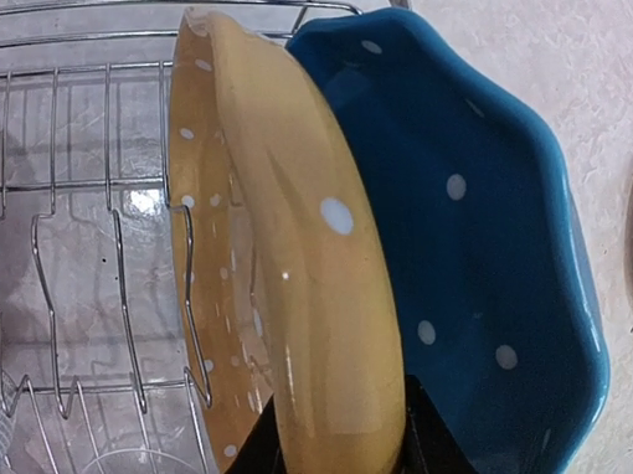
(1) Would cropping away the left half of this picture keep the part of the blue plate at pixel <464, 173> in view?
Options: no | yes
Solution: yes
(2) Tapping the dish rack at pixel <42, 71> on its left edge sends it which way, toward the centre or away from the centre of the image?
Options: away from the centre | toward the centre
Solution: toward the centre
